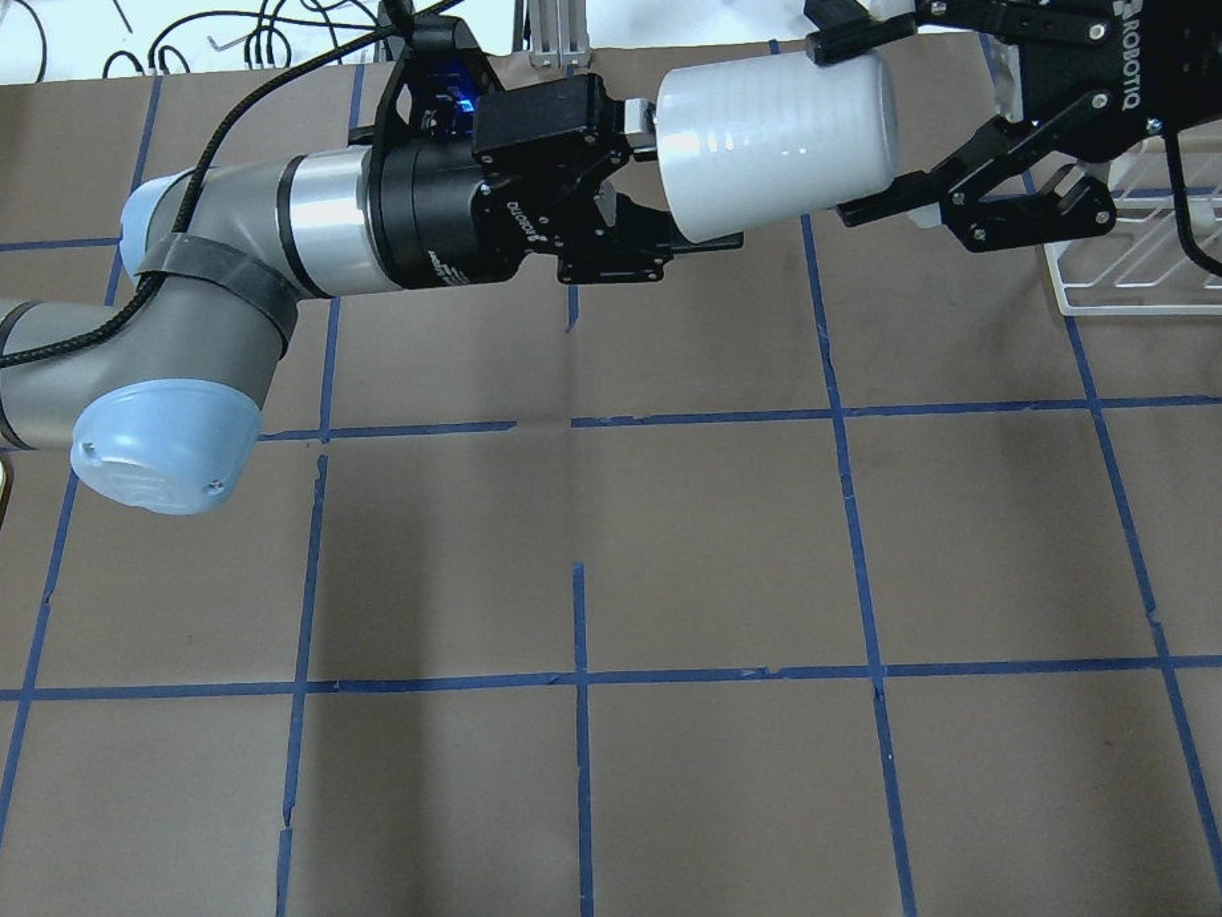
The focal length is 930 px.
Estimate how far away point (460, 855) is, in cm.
73.5
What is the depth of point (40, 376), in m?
0.432
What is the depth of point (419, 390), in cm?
90.6
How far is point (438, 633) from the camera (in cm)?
80.6
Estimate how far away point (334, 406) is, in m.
0.906
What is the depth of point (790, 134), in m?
0.356
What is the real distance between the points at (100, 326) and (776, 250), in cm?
68.9
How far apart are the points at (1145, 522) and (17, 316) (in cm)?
87.0
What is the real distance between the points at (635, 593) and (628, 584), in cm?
1.1
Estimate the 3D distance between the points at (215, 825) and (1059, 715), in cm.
68.9
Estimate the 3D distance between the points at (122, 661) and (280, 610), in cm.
14.0
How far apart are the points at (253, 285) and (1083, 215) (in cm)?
37.5
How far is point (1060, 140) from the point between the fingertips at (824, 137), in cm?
8.7
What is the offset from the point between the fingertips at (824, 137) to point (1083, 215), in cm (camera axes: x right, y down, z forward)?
10.5, 3.2, 0.0
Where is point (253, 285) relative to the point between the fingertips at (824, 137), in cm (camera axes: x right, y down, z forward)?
-26.0, 4.5, 8.8
